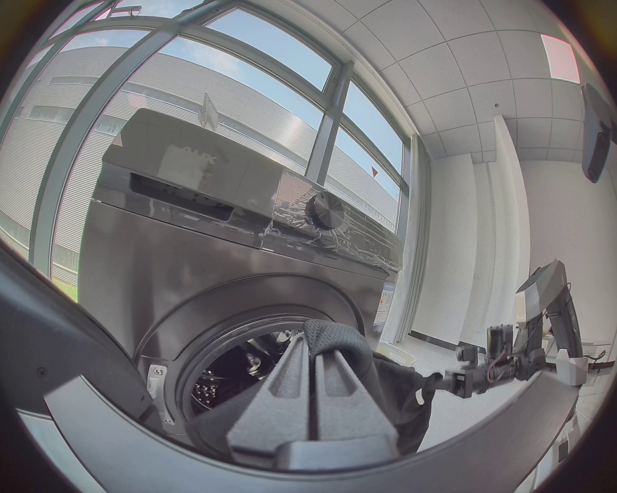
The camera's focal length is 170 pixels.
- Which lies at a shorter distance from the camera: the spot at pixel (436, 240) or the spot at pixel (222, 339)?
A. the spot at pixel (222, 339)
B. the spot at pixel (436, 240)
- A
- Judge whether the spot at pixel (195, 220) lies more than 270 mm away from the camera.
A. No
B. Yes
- A
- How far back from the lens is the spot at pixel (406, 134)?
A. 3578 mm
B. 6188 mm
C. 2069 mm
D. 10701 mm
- C
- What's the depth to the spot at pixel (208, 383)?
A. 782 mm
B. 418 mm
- B
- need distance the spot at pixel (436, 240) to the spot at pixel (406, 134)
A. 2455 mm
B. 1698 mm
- B
